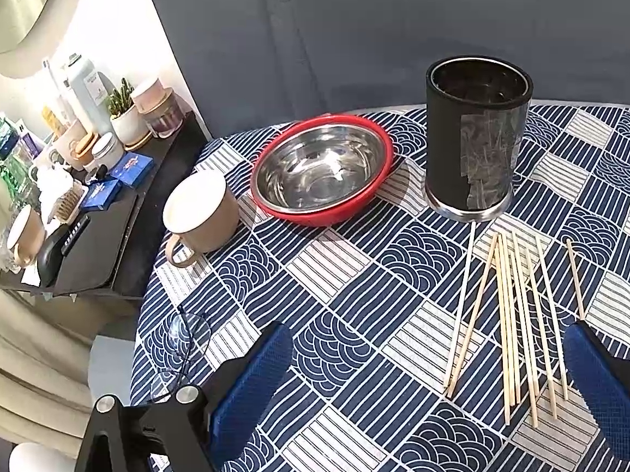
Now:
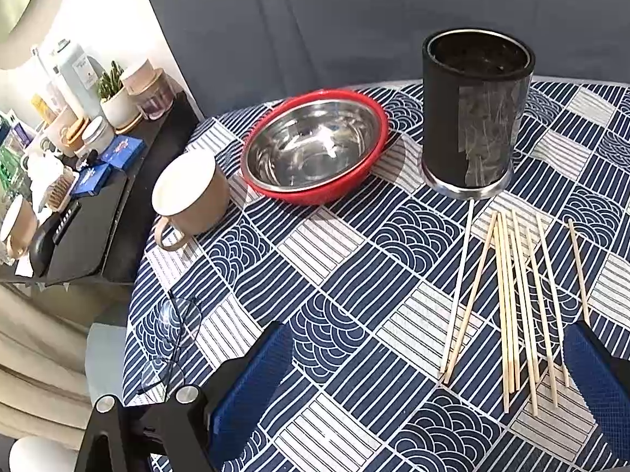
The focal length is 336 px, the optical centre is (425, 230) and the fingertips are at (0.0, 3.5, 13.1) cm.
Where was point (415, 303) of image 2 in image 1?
[419, 321]
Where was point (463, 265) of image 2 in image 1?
[465, 284]
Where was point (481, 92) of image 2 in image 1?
[482, 119]
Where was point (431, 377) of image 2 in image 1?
[435, 391]
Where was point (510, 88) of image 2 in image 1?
[509, 114]
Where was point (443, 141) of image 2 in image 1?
[446, 166]
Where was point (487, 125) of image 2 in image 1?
[488, 151]
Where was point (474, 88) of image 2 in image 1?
[476, 116]
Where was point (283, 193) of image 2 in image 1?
[291, 214]
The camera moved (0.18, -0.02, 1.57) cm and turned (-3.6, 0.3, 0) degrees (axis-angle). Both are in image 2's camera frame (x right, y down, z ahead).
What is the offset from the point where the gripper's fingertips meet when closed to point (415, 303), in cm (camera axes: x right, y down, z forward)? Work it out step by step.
Same point in image 1: (419, 321)
Lens distortion: small
With the camera's turn undone = (419, 321) rotated by (3.6, -0.3, 0) degrees = (417, 299)
Disparity in y = 299 - 303 = -4 px, too small to triangulate
Depth by eye ≈ 31.9 cm
Right of the camera ≈ -0.9 cm
Down from the camera ≈ 7.1 cm
Offset = (right, down, depth) - fingertips = (-0.9, 7.1, 31.9) - (0.0, 3.5, 13.1) = (-0.9, 3.6, 18.8) cm
Between the fingers? no
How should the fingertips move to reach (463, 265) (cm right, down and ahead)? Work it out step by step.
Same point in image 1: (465, 284)
Lens distortion: small
With the camera's turn undone = (465, 284) rotated by (3.6, -0.3, 0) degrees = (463, 263)
Disparity in y = 263 - 265 = -2 px, too small to triangulate
Depth by eye ≈ 33.8 cm
Right of the camera = (x - centre x) × depth / focal length = (463 - 425) × 33.8 / 336 = 3.8 cm
Down from the camera = (y - centre y) × depth / focal length = (265 - 230) × 33.8 / 336 = 3.5 cm
Offset = (right, down, depth) - fingertips = (3.8, 3.5, 33.8) - (0.0, 3.5, 13.1) = (3.8, 0.0, 20.7) cm
Between the fingers? no
